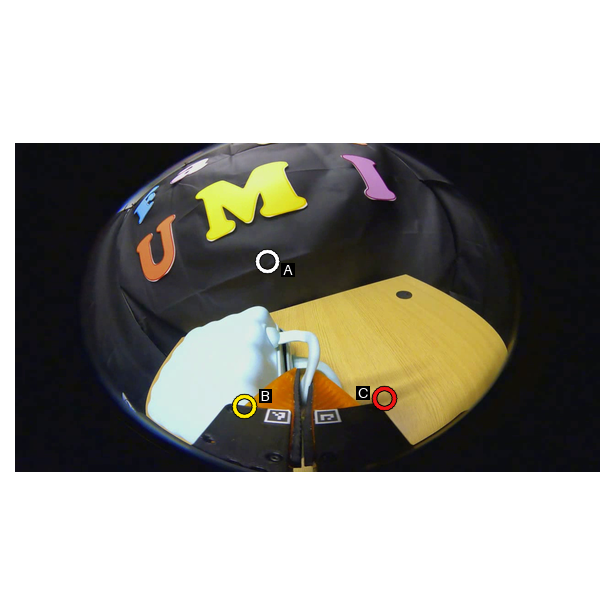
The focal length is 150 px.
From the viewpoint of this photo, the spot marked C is 157 mm away.
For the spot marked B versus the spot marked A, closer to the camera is the spot marked B.
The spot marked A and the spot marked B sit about 406 mm from each other.
